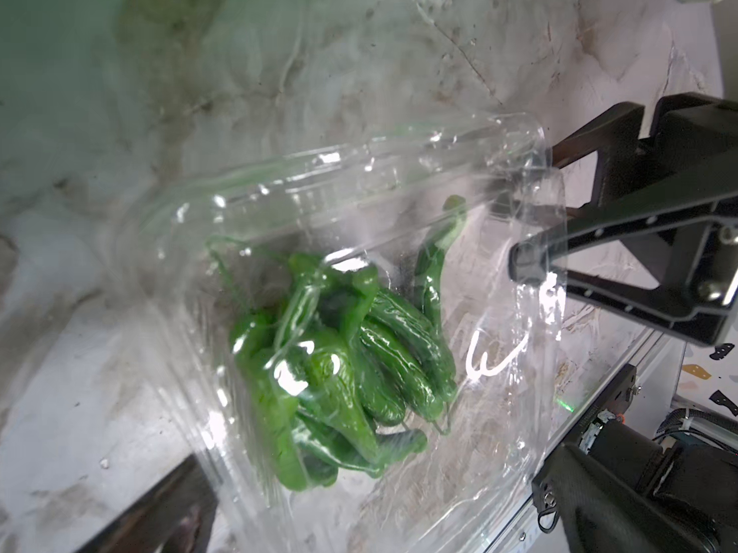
Estimate the left/right move needed to align the gripper with the box near (494, 419).
right 0.086 m
Work out how far the box near (494, 419) is from the camera's viewpoint.
0.272 m
